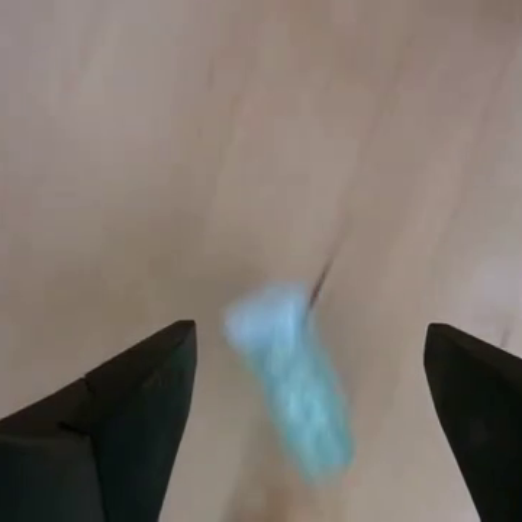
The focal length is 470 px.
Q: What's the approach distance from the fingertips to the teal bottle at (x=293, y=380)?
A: ~2.0 in
